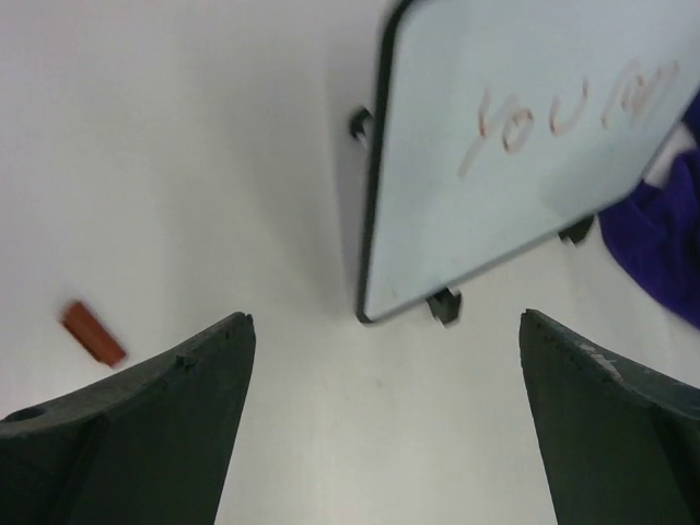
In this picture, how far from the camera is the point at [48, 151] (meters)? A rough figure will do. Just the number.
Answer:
0.29
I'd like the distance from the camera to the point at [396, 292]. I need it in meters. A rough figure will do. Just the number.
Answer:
0.30
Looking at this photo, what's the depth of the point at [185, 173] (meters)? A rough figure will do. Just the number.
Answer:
0.31
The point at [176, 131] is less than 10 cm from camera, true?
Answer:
No.
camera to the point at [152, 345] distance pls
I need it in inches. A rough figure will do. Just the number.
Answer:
11
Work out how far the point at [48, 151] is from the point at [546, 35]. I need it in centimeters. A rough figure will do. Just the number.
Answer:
27
